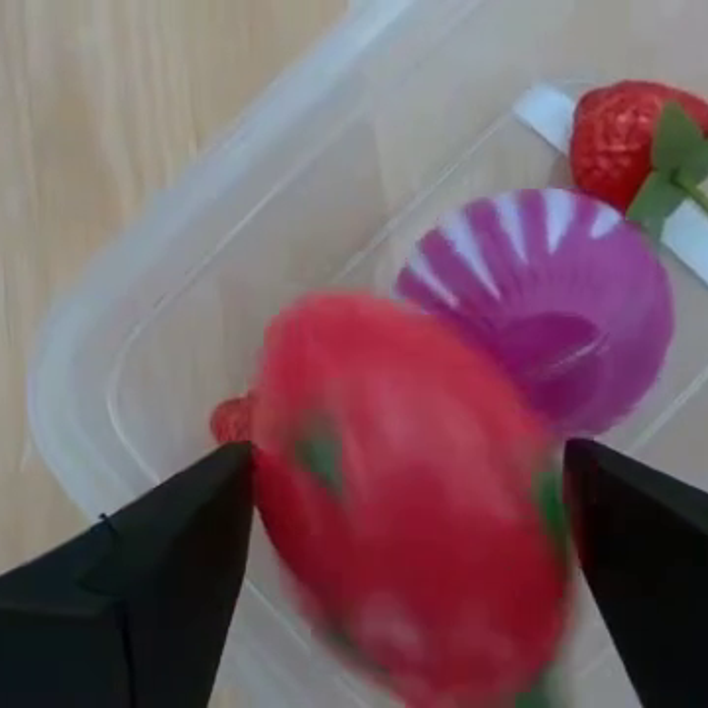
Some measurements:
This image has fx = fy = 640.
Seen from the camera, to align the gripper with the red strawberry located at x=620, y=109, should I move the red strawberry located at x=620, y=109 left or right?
left
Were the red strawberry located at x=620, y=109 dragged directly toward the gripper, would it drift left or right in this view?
left
